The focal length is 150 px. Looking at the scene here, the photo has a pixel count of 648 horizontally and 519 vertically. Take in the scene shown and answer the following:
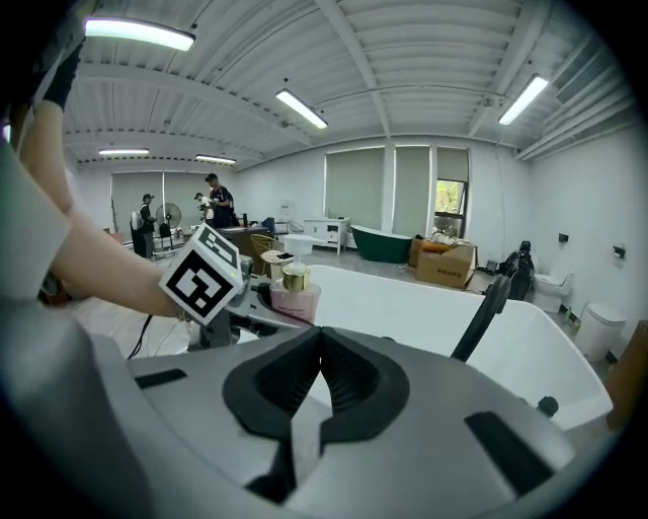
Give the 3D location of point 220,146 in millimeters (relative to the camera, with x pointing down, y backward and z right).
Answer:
(-2923, -3141, -2788)

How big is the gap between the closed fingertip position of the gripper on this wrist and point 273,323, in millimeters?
76

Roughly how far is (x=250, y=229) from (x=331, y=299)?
4.239 ft

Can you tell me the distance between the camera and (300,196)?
4078mm

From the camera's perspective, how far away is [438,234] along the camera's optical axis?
1919mm

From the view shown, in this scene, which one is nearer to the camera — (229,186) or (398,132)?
(398,132)

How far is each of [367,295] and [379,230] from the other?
298.0cm

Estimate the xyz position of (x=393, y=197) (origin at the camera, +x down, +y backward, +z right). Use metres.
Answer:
(-1.270, -3.083, 1.541)

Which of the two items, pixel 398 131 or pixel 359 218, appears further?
pixel 359 218

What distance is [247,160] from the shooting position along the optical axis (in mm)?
4447

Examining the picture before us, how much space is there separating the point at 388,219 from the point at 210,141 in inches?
188.36

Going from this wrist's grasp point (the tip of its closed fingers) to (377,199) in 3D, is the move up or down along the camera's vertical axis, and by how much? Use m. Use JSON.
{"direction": "up", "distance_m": 1.324}

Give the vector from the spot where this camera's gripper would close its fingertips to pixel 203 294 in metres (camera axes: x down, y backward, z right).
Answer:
(-0.017, -0.009, -0.102)

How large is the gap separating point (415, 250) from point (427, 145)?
89.55 inches

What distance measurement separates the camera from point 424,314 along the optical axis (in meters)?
0.612

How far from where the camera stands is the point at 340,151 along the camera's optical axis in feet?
10.770

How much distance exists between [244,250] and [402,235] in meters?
2.959

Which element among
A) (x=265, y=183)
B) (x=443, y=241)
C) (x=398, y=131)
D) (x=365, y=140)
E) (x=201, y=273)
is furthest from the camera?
(x=265, y=183)

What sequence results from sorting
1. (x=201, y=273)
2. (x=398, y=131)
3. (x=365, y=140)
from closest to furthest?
(x=201, y=273)
(x=398, y=131)
(x=365, y=140)

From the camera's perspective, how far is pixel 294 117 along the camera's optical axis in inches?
92.02

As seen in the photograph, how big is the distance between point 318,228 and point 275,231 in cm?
121.0

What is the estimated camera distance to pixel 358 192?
11.252 ft

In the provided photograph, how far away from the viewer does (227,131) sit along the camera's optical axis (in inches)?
99.01

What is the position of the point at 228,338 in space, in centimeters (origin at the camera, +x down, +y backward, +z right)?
(9.2, -14.1, -10.5)

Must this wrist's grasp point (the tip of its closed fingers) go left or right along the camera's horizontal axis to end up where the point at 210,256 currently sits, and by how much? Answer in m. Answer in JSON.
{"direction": "left", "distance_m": 0.090}

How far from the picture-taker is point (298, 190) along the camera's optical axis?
4.063m

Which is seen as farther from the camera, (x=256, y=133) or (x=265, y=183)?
(x=265, y=183)
